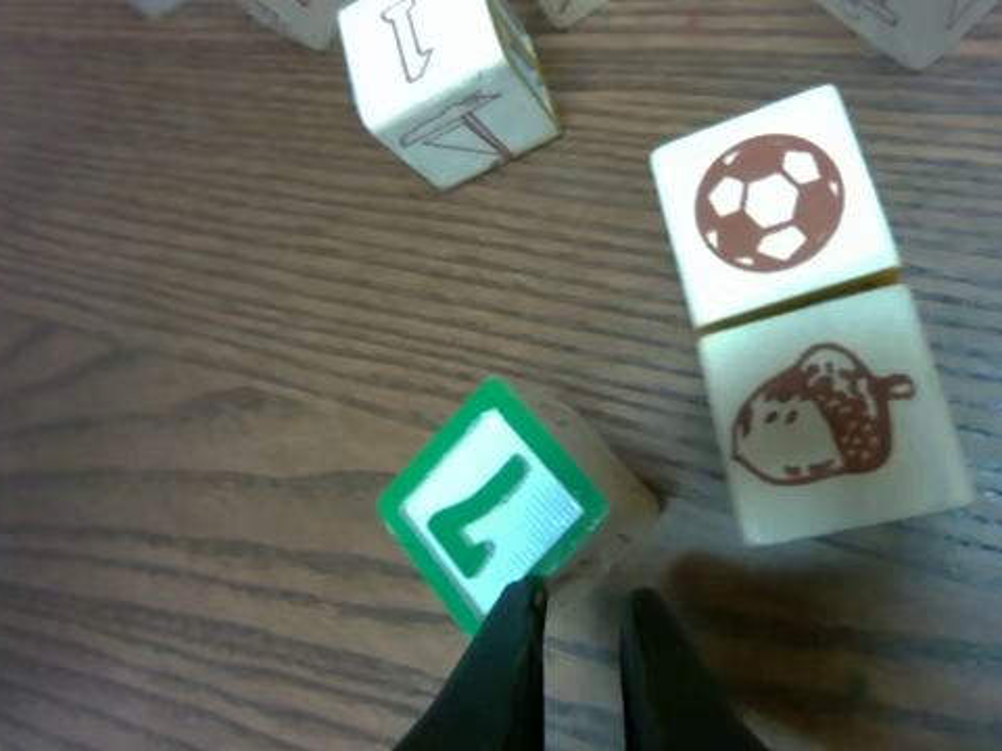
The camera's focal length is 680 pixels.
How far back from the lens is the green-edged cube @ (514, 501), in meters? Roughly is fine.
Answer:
~0.10m
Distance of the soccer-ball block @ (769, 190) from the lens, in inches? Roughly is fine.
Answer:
~4in
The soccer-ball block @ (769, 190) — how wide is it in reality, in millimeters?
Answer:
~21mm
